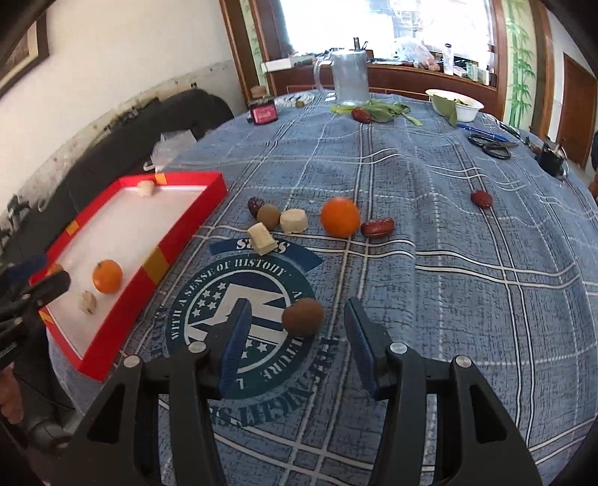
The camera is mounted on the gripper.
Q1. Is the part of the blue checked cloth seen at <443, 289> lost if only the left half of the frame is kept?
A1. yes

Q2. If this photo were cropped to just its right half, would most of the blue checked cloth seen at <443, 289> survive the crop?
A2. yes

